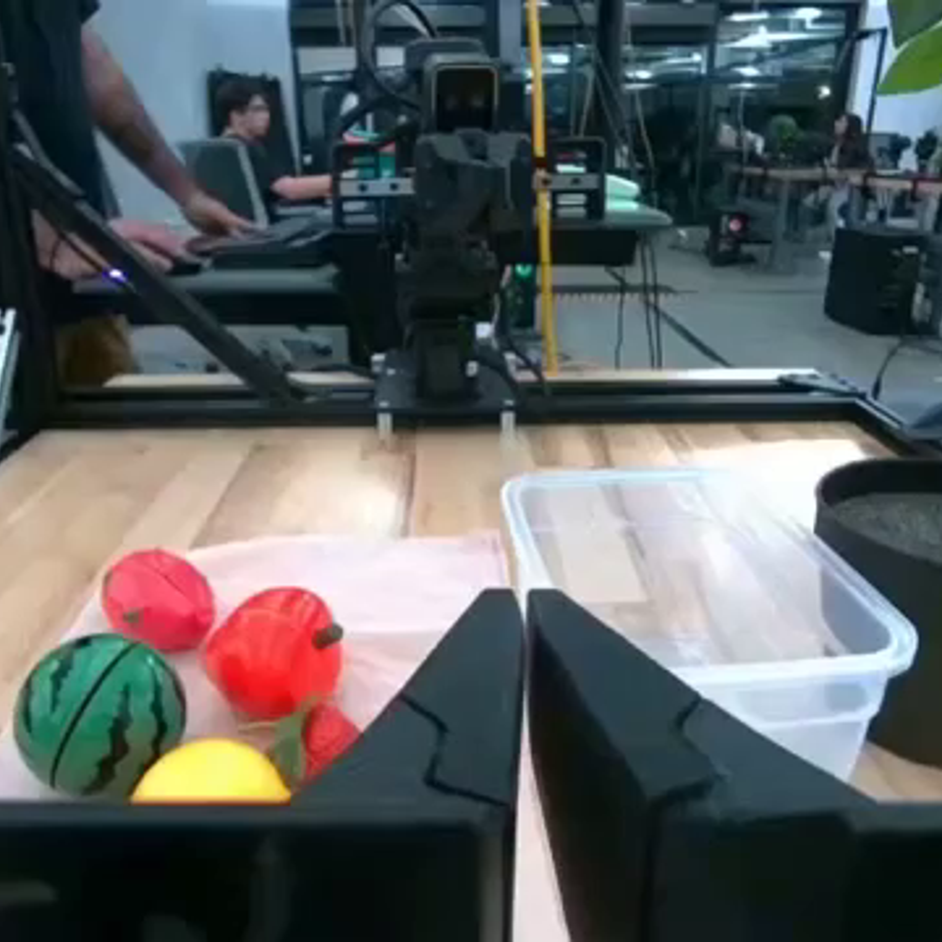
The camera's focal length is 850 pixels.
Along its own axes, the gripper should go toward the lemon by 0.09 m left and 0.14 m down.
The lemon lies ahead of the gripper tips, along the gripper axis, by 0.14 m.
